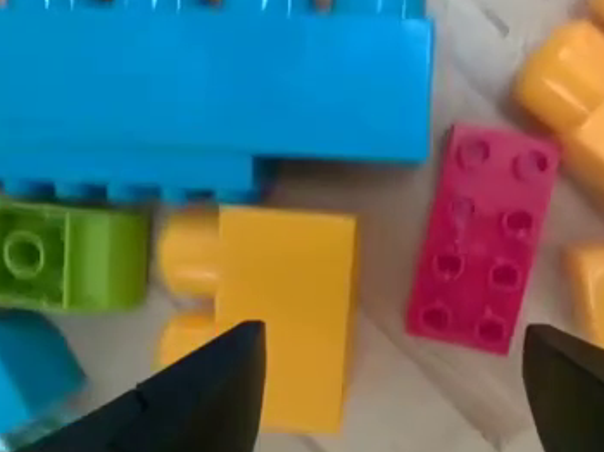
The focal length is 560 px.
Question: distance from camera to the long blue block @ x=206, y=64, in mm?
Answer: Around 151 mm.

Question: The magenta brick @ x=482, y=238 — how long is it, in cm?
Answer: About 6.3 cm.

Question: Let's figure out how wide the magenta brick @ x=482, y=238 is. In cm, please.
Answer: About 3.2 cm, judging by the image.

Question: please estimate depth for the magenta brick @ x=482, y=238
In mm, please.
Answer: 160 mm or so.

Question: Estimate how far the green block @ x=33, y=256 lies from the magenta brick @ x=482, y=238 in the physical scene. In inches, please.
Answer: It's about 5.5 in.

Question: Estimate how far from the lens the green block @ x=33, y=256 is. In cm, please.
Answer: Looks like 17.7 cm.

